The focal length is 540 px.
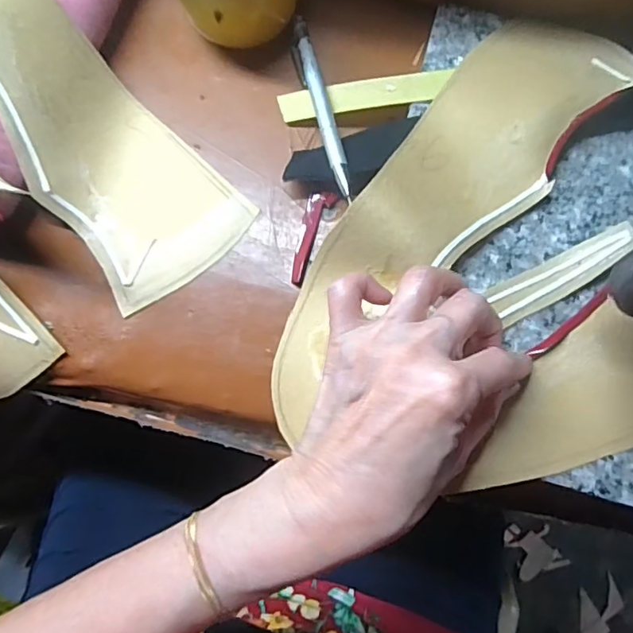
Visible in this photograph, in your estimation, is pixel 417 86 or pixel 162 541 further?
pixel 417 86

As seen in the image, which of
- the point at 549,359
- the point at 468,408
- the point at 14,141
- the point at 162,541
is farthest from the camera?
the point at 14,141

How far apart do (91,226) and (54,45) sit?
10.3cm

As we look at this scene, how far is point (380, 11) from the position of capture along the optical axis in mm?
338

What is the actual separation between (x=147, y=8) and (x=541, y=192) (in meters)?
0.277

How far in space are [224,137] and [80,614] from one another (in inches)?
10.31

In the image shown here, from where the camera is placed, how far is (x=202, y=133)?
1.120 feet

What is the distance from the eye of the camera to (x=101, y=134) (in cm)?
33.6

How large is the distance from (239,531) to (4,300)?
0.195m

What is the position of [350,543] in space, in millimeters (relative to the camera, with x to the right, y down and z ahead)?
(15, 91, 220)

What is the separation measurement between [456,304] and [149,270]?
0.601 feet

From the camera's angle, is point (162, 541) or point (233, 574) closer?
point (233, 574)

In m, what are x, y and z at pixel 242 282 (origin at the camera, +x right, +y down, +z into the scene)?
(-0.042, -0.021, 0.322)

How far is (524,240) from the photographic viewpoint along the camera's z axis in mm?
297

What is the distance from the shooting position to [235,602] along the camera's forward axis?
0.226m

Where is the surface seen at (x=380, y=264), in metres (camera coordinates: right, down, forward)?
(0.036, -0.029, 0.289)

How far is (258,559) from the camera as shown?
0.224 metres

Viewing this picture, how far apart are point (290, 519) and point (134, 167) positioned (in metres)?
0.232

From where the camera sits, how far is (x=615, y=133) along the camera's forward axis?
0.306m

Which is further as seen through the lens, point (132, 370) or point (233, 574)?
point (132, 370)

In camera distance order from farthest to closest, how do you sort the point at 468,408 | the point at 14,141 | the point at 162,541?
the point at 14,141, the point at 162,541, the point at 468,408

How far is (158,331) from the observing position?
32.4 cm

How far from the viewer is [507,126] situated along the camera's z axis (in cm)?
29.6
